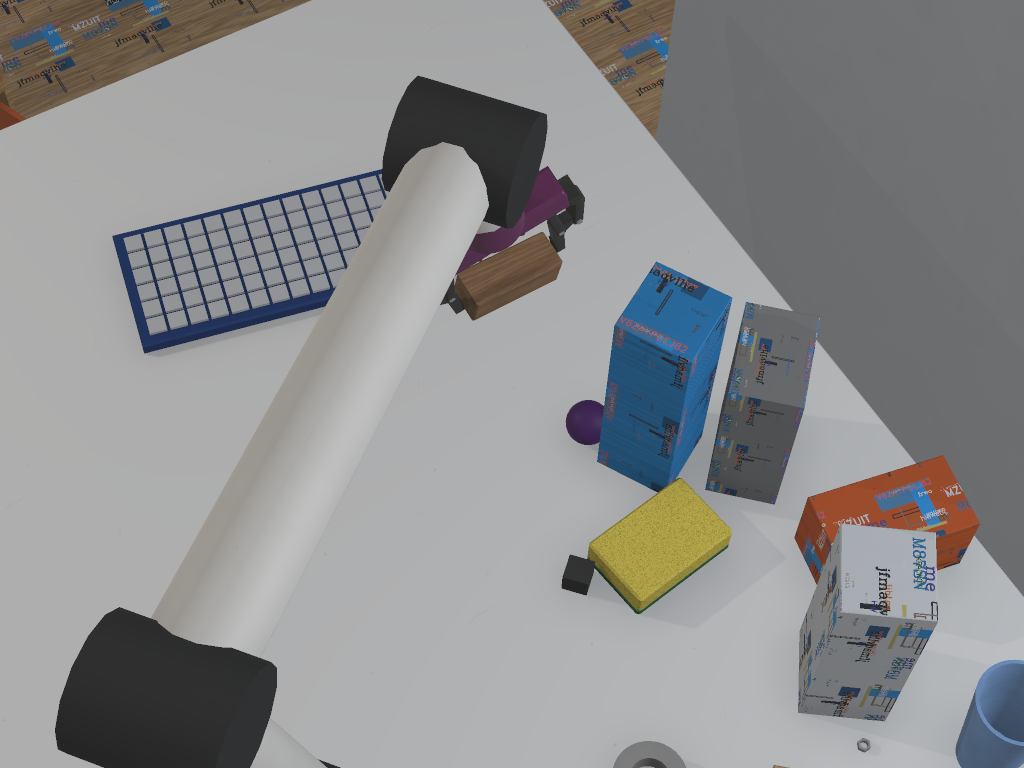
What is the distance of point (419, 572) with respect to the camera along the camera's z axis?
1.569 m

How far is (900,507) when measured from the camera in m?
1.525

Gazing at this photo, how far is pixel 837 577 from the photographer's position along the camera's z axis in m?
1.369

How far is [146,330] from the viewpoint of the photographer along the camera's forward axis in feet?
5.488

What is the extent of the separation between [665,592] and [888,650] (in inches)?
9.04

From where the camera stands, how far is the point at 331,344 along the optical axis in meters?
0.979

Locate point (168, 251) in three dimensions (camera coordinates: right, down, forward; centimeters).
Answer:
(-31.9, -12.3, 171.8)

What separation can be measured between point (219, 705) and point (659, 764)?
0.702 metres

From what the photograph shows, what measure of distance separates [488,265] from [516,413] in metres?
0.337

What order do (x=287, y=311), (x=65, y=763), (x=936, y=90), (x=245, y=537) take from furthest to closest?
(x=936, y=90), (x=287, y=311), (x=65, y=763), (x=245, y=537)

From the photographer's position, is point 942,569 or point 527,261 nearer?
point 527,261

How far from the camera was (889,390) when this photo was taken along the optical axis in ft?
7.337

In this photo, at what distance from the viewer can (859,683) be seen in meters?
1.447

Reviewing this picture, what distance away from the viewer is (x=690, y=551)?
5.090 ft

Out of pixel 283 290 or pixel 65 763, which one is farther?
pixel 283 290

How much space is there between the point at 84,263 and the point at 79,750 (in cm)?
93.8

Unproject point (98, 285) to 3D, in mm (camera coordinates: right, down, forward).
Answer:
(-383, -91, 1714)

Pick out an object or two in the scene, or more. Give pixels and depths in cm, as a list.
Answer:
- keyboard [245, 260]: 171.1 cm
